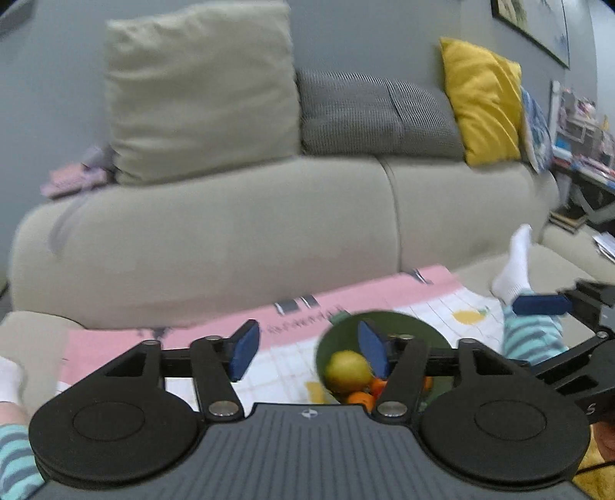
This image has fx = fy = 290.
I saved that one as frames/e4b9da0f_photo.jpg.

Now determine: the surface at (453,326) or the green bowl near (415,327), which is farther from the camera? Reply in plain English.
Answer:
When the surface at (453,326) and the green bowl near (415,327) are compared by camera distance, the farther is the surface at (453,326).
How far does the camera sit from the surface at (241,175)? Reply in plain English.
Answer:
The surface at (241,175) is at a depth of 56.5 centimetres.
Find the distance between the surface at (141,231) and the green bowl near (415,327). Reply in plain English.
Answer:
The real-world distance between the surface at (141,231) and the green bowl near (415,327) is approximately 52.4 centimetres.
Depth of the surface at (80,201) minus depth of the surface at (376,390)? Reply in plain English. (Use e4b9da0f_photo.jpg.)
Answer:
From the camera, the surface at (80,201) is more distant than the surface at (376,390) by 12.0 centimetres.
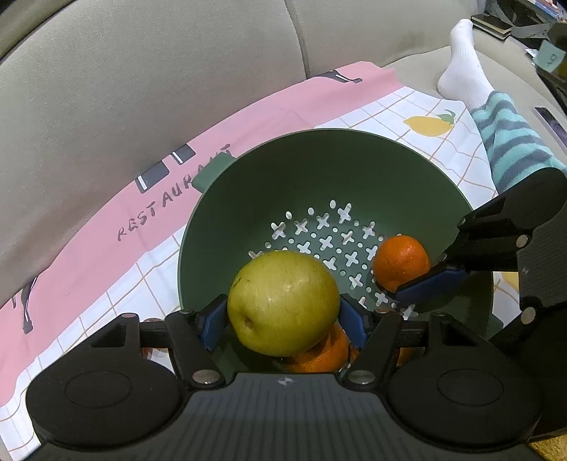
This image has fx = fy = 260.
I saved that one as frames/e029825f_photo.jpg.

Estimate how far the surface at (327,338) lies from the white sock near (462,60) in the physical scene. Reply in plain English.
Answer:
The 3D distance between the white sock near (462,60) and the surface at (327,338) comes to 50.9 centimetres.
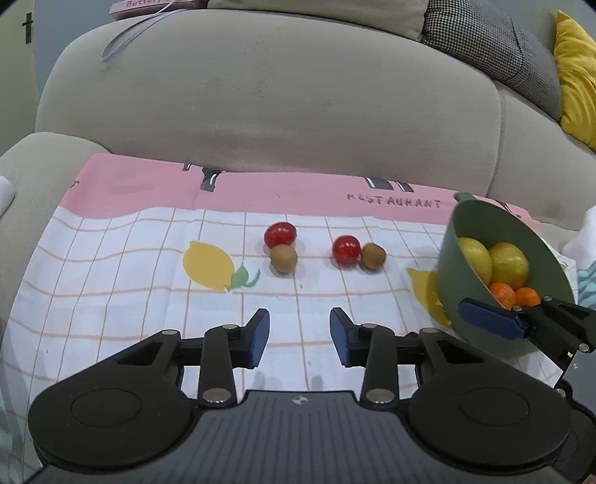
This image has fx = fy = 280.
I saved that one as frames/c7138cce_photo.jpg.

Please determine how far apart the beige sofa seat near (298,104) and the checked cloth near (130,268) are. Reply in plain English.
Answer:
The distance of the beige sofa seat near (298,104) from the checked cloth near (130,268) is about 33.2 centimetres.
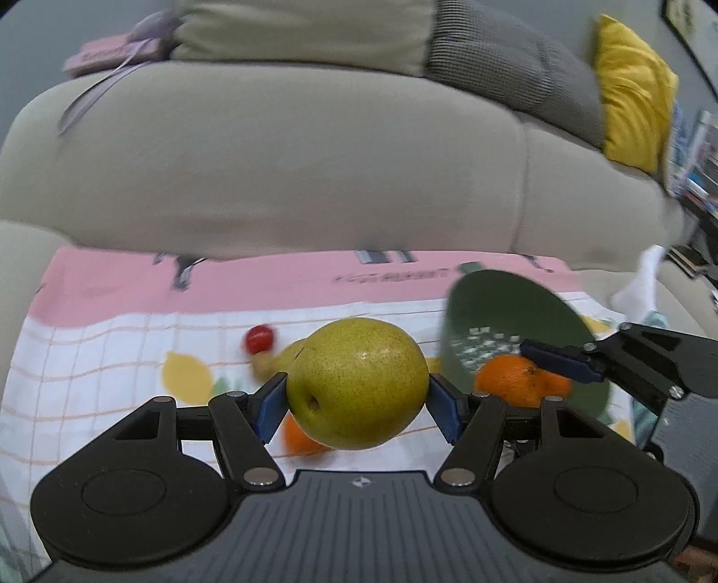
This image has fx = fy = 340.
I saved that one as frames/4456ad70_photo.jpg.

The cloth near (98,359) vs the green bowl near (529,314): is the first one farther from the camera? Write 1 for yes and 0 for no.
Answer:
0
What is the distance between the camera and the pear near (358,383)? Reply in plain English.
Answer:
From the viewpoint of this photo, the pear near (358,383) is 11.1 centimetres away.
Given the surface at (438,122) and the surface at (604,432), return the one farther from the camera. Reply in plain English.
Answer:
Comparing the surface at (604,432) and the surface at (438,122), the more distant object is the surface at (438,122).
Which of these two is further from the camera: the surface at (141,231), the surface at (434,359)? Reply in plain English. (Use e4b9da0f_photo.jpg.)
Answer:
Measured from the camera, the farther of the surface at (141,231) and the surface at (434,359) is the surface at (141,231).
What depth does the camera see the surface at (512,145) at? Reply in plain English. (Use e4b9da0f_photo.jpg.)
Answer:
The distance from the camera to the surface at (512,145) is 76.0 centimetres.
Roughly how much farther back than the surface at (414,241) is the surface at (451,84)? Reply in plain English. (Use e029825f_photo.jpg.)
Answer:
Seen from the camera, the surface at (451,84) lies further off than the surface at (414,241) by about 16.2 centimetres.
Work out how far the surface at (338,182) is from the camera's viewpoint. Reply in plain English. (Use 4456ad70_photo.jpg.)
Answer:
The estimated depth of the surface at (338,182) from the camera is 45.2 centimetres.
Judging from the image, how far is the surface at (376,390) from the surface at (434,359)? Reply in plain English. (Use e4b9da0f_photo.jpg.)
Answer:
Between the surface at (376,390) and the surface at (434,359), the distance is 30.3 centimetres.
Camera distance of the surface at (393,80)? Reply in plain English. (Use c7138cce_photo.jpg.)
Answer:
Measured from the camera, the surface at (393,80) is 39.1 centimetres away.
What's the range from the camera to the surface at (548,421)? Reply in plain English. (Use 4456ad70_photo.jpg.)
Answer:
The surface at (548,421) has a depth from the camera of 7.7 centimetres.
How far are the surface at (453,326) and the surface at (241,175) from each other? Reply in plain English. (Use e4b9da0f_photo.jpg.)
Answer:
Going straight from the surface at (453,326) to the surface at (241,175) covers 52.6 centimetres.
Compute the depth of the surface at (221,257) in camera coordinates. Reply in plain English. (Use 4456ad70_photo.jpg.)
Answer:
The surface at (221,257) sits 44.4 centimetres from the camera.
